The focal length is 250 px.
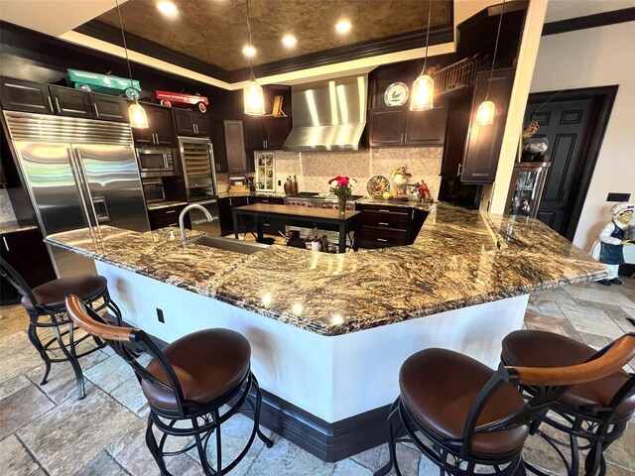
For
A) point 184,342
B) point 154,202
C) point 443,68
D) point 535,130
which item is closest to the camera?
point 184,342

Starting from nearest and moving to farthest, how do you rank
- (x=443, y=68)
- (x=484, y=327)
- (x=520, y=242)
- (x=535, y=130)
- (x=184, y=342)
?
(x=184, y=342), (x=484, y=327), (x=520, y=242), (x=535, y=130), (x=443, y=68)

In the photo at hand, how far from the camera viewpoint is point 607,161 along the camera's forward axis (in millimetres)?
3217

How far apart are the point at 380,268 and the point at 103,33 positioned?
4.37m

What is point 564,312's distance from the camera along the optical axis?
263 cm

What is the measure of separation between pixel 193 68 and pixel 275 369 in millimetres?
4959

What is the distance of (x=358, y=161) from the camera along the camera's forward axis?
4707mm

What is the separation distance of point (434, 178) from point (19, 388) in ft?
16.7

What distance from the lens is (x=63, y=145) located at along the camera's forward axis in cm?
286

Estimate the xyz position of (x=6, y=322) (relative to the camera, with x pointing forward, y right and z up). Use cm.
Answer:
(252, -308, -84)

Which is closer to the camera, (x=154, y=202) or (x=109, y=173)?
(x=109, y=173)

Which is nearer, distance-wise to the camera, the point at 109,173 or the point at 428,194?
the point at 109,173

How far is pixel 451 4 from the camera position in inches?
103

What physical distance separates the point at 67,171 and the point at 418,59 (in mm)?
4658

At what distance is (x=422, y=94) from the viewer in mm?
1797

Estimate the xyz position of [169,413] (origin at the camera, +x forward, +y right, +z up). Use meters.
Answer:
(0.94, -0.55, -0.65)

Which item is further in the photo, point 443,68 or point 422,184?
point 422,184

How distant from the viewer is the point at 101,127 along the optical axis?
10.4 feet

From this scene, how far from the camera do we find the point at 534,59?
2.28 m

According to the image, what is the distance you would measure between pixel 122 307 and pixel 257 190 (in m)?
3.81

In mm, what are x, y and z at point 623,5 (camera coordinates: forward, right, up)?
(2752, 3305, 2512)

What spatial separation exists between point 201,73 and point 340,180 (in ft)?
11.1

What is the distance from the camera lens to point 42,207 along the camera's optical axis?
2779mm
